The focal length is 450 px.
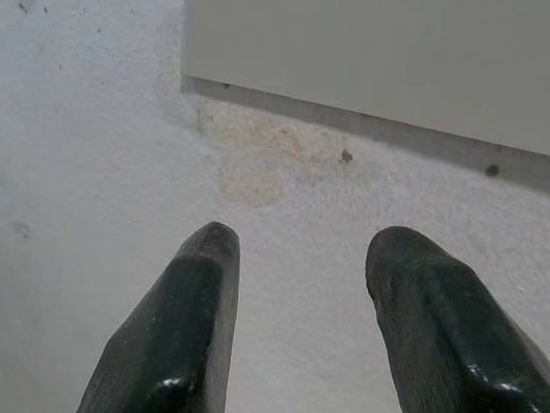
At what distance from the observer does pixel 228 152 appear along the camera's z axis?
8.61 inches

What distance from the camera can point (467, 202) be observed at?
16.0cm

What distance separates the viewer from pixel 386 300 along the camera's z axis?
8.9 cm

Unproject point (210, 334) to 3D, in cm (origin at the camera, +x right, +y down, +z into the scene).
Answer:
(-0.9, 1.8, 6.2)

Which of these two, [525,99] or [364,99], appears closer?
[525,99]

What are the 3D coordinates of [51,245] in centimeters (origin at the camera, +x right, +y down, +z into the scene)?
(-18.0, 3.2, 35.2)

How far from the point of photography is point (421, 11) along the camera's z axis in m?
0.150

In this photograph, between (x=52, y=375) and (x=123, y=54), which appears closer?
(x=123, y=54)

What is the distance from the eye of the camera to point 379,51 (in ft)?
0.532

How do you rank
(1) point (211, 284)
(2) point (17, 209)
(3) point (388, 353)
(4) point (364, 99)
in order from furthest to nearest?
(2) point (17, 209)
(4) point (364, 99)
(3) point (388, 353)
(1) point (211, 284)

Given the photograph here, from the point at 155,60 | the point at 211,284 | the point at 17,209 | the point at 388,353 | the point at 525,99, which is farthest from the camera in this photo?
the point at 17,209

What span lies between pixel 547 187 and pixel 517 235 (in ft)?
0.063

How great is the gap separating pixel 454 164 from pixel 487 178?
12 millimetres

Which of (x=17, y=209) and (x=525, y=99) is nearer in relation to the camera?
(x=525, y=99)

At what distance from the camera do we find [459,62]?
148 mm

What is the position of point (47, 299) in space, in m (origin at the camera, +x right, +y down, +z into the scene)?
(-0.201, 0.082, 0.384)

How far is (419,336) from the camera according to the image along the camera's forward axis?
7.2 centimetres

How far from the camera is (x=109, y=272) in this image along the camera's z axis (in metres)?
0.312

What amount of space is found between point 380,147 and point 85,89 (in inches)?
7.46

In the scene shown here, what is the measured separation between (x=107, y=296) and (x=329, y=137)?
223 mm

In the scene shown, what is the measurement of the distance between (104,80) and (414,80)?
180 mm

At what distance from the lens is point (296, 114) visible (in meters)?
0.192

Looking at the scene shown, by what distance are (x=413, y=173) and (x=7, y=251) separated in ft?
1.265
